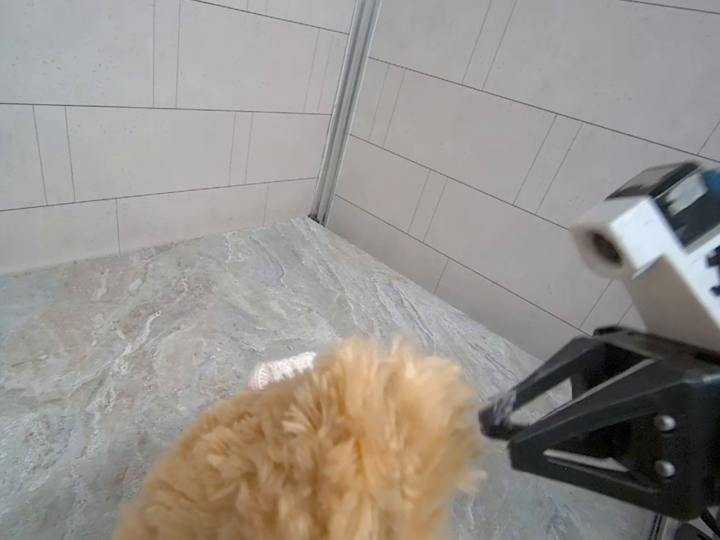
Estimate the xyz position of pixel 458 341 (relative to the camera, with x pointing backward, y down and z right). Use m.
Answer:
(-0.673, 0.109, 0.146)

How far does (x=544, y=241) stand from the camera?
738mm

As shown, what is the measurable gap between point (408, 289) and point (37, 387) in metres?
0.580

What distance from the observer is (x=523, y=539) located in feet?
1.340

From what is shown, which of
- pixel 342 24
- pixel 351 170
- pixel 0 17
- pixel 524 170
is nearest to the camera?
pixel 0 17

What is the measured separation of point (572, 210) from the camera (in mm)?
710

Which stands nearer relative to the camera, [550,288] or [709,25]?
[709,25]

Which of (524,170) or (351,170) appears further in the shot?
(351,170)

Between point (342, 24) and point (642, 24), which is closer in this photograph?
point (642, 24)

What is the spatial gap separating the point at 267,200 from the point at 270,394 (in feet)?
2.592

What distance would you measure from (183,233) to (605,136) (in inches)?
26.22

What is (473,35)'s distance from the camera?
2.472 feet

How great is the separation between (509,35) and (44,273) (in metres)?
0.759

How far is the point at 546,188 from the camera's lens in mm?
726

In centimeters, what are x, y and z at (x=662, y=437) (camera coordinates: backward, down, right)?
(-20.8, 7.2, 13.4)

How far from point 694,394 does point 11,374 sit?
53.1 centimetres

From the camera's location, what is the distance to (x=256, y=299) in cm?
60.8

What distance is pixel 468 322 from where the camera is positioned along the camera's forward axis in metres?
0.739

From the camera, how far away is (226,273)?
0.646m

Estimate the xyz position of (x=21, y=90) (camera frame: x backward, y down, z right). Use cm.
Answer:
(-46.7, -20.2, -40.7)

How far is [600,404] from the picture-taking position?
0.210 meters

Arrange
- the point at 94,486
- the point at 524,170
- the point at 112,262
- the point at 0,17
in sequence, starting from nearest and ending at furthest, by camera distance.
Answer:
the point at 94,486
the point at 0,17
the point at 112,262
the point at 524,170

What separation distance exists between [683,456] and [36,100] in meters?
0.668
